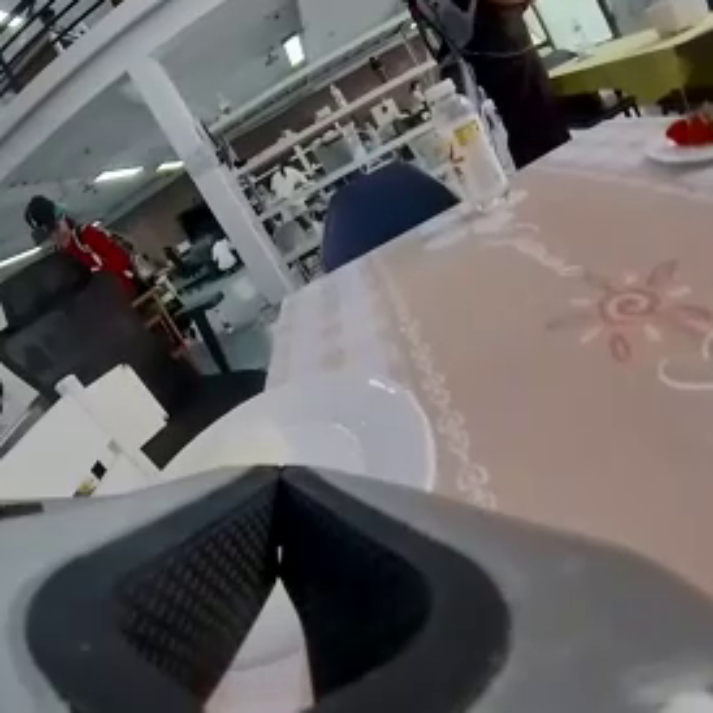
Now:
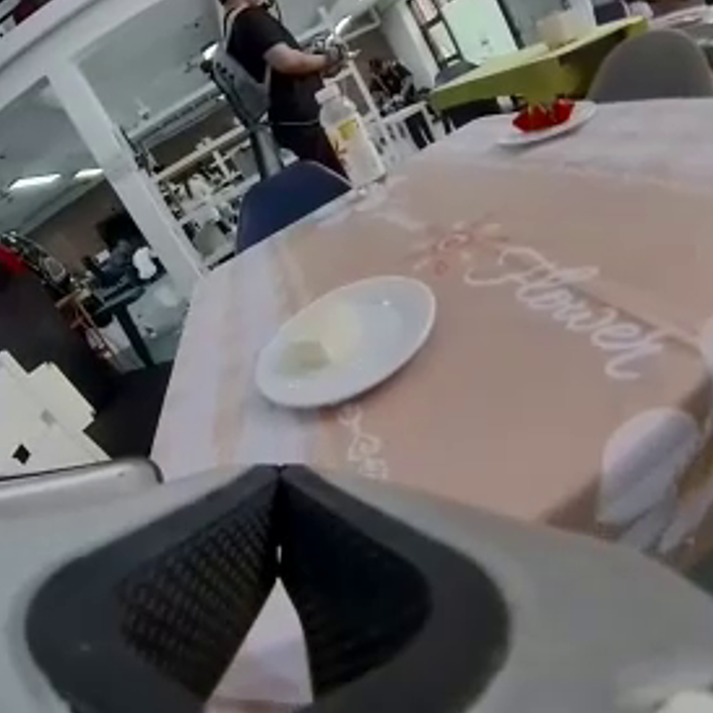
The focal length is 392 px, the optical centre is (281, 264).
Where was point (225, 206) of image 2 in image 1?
[305, 201]
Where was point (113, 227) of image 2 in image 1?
[194, 219]
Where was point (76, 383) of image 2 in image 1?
[150, 385]
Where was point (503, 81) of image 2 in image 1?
[611, 73]
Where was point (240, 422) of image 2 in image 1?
hidden
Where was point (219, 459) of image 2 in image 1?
hidden
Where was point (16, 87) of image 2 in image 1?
[99, 82]
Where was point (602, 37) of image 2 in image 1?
out of view
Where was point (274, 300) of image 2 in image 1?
[383, 351]
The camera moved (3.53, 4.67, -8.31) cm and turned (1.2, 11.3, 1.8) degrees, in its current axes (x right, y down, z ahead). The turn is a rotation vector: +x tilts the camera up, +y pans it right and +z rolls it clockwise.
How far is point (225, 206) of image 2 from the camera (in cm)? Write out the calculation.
In image 1: (305, 201)
Lens distortion: small
Without the rotation = (305, 201) rotated by (-1.2, -11.3, -1.8) degrees = (226, 209)
Parallax in y = 209 - 206 = 3 px, too small to triangulate
Depth by eye: about 339.8 cm
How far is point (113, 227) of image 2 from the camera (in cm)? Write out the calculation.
In image 1: (194, 219)
Lens distortion: too large to triangulate
Depth by eye: about 445.7 cm
